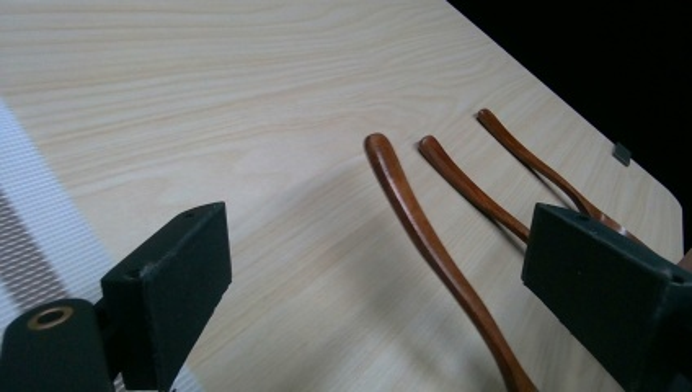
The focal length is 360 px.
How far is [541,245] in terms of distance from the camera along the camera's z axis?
91 millimetres

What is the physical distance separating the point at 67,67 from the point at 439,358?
20.8 cm

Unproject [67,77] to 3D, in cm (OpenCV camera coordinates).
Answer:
(-12.3, -5.2, 15.5)

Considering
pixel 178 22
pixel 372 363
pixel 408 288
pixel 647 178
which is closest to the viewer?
pixel 372 363

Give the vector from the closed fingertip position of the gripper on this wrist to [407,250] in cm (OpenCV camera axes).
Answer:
(2.1, 2.0, 6.6)

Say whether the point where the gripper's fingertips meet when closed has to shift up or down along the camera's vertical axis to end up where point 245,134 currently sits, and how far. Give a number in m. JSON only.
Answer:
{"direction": "up", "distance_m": 0.039}

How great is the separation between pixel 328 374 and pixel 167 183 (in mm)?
99

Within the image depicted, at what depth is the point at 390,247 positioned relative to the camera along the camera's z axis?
0.576 feet

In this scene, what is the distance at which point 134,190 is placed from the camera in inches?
5.41

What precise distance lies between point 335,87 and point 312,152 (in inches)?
2.75

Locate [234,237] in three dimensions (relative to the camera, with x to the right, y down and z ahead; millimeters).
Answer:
(-45, 17, 144)

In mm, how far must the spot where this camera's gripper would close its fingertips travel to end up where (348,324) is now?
53

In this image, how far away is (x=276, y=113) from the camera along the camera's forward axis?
0.655 feet

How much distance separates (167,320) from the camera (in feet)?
0.212

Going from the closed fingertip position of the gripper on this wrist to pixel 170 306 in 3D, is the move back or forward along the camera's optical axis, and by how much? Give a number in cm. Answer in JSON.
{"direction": "back", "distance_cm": 4.8}

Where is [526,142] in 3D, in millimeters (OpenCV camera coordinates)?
(163, -48, 318)

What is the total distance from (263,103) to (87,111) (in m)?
0.083

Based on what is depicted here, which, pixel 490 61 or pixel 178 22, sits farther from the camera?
pixel 490 61

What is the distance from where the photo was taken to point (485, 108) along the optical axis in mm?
303

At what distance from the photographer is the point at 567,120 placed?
15.85 inches

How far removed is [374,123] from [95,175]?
157mm

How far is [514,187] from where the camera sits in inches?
10.33

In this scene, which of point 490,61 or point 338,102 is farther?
point 490,61

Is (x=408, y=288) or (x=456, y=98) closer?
(x=408, y=288)

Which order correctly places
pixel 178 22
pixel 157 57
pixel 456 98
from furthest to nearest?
pixel 456 98
pixel 178 22
pixel 157 57

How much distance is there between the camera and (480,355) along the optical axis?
0.160 metres

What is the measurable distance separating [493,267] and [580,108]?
0.381 metres
